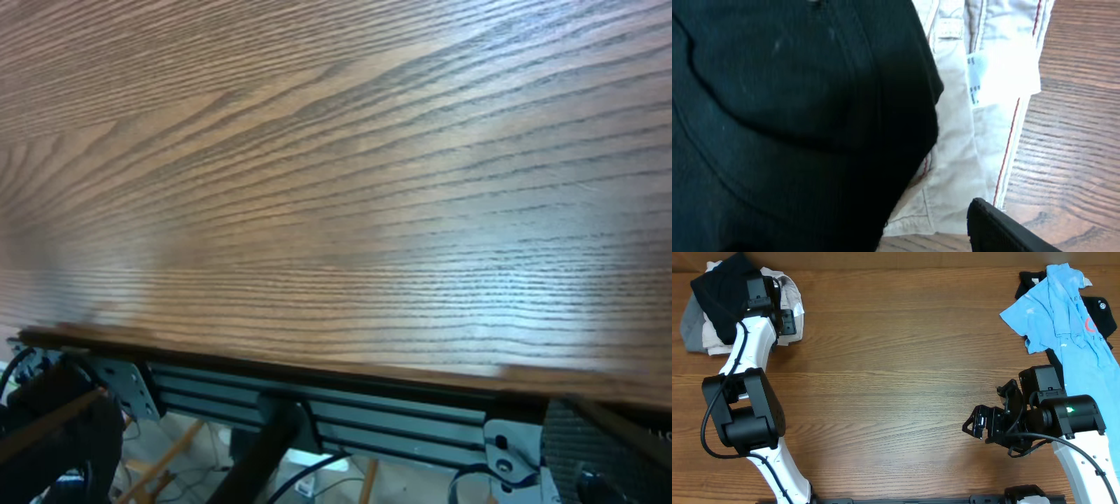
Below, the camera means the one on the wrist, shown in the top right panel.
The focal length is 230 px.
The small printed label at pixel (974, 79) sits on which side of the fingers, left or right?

right

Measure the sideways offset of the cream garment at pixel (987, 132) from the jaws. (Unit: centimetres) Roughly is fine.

6 cm right

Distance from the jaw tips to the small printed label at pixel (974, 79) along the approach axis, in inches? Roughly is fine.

3 in

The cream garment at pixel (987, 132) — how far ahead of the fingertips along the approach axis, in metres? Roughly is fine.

0.06 m

